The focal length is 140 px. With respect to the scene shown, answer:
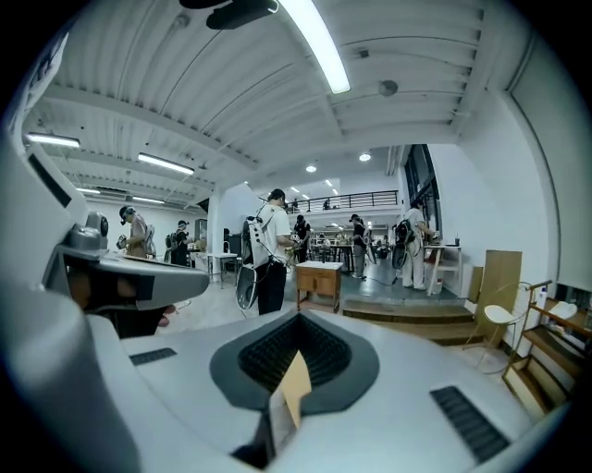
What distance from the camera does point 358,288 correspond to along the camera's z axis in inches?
90.24

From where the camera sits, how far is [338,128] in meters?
1.670

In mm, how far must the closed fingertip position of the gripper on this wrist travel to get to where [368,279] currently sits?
3212

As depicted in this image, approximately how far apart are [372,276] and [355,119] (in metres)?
3.133

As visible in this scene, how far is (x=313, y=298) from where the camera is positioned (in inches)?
85.82

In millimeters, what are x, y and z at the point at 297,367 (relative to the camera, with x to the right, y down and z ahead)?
(-7, 638, 558)

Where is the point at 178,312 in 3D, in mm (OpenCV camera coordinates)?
(-1798, 1080, 1555)

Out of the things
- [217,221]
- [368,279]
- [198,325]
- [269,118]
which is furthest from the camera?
[217,221]

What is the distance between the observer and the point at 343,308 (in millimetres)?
1724

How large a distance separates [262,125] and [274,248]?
1.929m

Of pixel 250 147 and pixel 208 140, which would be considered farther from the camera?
pixel 250 147

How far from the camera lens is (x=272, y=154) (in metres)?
2.547

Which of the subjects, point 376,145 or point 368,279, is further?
point 368,279

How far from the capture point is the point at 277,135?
79.16 inches

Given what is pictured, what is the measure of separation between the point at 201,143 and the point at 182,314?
2652 mm

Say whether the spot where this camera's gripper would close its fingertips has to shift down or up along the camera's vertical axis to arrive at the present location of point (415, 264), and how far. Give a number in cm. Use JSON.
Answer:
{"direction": "down", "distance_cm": 36.2}

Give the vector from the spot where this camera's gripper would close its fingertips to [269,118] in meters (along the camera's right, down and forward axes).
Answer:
(-0.416, -1.823, 1.521)

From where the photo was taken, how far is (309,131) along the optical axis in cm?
193.5

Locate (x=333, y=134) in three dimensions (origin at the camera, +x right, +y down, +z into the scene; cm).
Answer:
(57.7, -176.8, 196.3)

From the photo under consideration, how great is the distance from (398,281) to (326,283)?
6.061 feet

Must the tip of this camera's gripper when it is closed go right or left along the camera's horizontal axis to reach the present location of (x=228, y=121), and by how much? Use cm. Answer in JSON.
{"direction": "left", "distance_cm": 104.4}

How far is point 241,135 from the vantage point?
6.237 feet

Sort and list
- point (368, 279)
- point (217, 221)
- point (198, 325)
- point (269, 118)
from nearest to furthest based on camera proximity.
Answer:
point (198, 325), point (269, 118), point (368, 279), point (217, 221)

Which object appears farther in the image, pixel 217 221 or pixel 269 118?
pixel 217 221

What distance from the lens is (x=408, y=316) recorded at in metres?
1.306

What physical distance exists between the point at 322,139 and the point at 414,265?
2.689 m

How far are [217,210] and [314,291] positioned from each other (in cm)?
333.5
